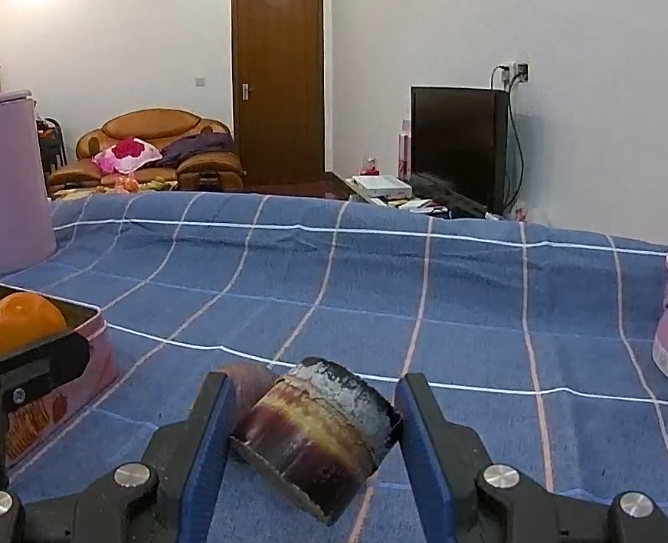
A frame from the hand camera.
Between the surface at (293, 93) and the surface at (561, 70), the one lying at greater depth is the surface at (293, 93).
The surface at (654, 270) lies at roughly 35 centimeters from the camera.
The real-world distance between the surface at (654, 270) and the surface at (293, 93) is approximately 436 centimeters.
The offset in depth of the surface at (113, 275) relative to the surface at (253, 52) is -361 centimeters.
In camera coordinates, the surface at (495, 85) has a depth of 168 centimeters.
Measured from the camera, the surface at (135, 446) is 23 centimeters away.
